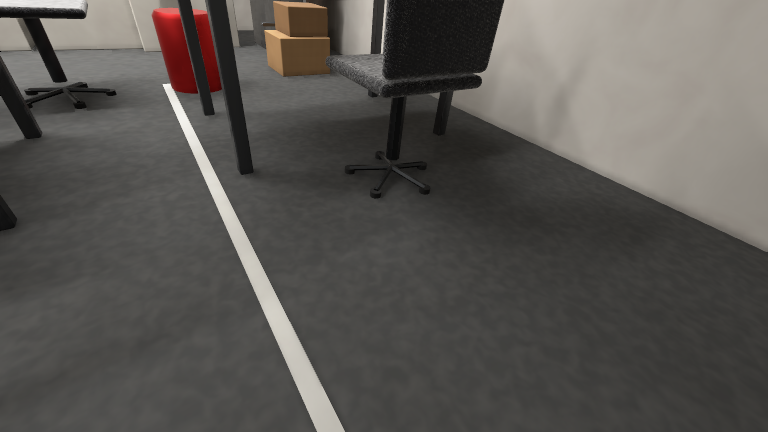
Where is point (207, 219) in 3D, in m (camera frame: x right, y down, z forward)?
(-0.662, 0.013, 1.243)

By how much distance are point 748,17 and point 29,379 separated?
8.250ft

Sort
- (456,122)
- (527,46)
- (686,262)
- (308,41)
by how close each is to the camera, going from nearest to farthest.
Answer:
1. (686,262)
2. (527,46)
3. (456,122)
4. (308,41)

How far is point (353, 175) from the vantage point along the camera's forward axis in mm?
1606

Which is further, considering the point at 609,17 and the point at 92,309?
the point at 609,17

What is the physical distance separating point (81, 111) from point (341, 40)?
2630 millimetres

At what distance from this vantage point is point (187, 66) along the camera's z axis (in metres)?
2.223

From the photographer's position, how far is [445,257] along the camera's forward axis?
3.907 feet

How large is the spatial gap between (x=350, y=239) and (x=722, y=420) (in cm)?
111.4

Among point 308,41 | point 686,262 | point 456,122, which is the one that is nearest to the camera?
point 686,262

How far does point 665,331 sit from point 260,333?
1195 mm

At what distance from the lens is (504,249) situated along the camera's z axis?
4.123 feet

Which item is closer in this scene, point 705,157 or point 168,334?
point 168,334

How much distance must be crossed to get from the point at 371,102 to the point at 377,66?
128.3 cm

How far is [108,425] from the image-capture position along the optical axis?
0.685 meters

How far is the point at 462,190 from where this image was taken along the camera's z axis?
1.583 metres

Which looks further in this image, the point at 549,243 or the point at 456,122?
the point at 456,122

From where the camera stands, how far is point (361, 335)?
2.974ft

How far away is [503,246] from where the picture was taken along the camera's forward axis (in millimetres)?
1270

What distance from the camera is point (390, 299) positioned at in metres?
1.016

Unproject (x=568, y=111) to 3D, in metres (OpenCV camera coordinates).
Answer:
(1.063, -0.602, 1.910)

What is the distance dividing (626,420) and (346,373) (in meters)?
0.676

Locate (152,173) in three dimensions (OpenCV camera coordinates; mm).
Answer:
(-1021, -187, 1462)
